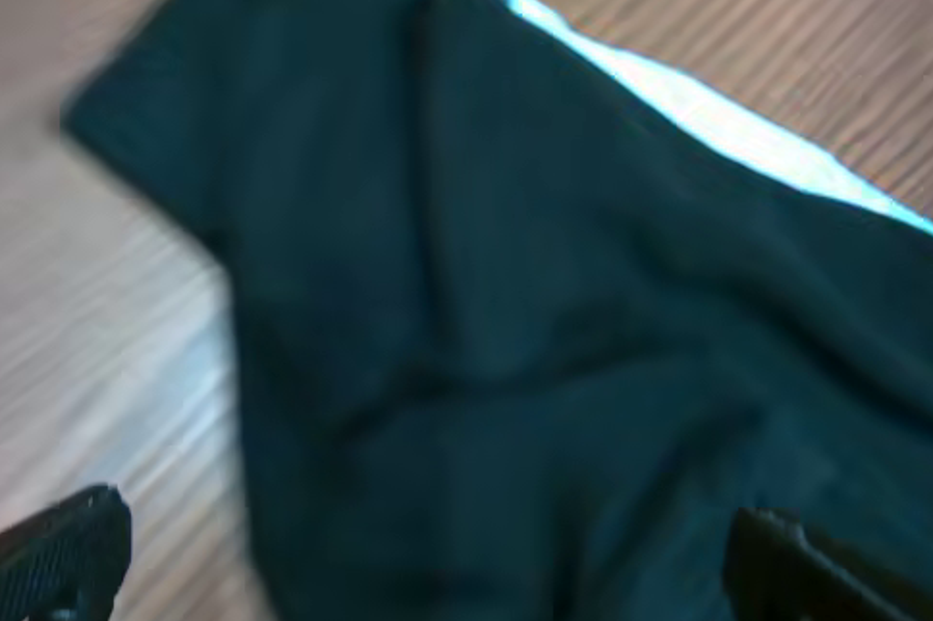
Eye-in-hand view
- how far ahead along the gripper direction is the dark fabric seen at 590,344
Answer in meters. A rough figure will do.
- Approximately 0.14 m.
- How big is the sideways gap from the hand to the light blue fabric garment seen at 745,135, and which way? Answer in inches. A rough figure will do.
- Right 6 in.
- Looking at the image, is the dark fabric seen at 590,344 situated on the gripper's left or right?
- Right.
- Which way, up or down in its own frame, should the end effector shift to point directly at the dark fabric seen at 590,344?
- Down.
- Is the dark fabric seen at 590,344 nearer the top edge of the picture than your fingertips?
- Yes.
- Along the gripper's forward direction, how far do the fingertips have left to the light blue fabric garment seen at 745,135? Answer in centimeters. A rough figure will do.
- Approximately 21 cm.
